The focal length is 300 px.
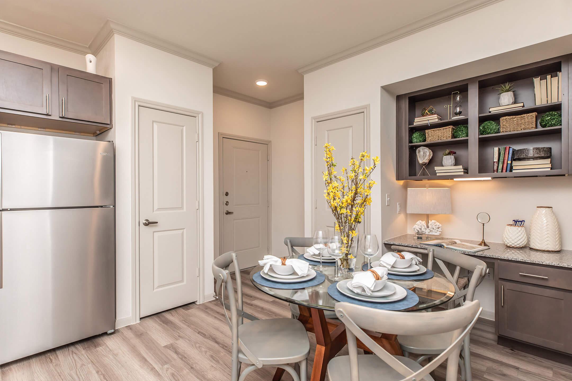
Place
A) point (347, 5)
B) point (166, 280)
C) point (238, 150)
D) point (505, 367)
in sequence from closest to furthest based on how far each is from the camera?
1. point (505, 367)
2. point (347, 5)
3. point (166, 280)
4. point (238, 150)

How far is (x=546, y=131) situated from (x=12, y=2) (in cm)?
448

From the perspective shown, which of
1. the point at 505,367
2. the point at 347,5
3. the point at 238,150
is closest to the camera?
the point at 505,367

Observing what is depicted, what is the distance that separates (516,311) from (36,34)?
191 inches

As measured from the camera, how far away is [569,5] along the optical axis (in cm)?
216

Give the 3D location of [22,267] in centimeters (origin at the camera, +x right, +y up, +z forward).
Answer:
(-197, -58, 218)

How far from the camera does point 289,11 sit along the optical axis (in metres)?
2.63

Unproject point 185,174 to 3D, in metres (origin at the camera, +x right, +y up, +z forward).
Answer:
(-1.11, 0.17, 3.28)

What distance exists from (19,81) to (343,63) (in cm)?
302

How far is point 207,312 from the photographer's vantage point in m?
3.09

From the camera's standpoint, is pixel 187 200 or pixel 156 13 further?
pixel 187 200

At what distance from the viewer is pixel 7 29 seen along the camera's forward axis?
106 inches

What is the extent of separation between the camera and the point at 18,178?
2.17 m

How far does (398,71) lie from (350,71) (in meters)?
0.56

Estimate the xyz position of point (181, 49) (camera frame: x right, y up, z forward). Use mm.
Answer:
(-1135, 1518, 3211)

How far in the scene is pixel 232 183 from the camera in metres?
4.61

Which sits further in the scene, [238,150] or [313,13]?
[238,150]

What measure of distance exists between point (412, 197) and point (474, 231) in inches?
27.4

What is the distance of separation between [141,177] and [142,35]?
139 cm

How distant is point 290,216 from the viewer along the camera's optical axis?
16.0 ft

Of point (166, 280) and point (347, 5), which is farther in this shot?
point (166, 280)

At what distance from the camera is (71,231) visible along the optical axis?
94.2 inches

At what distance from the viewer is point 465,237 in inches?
123
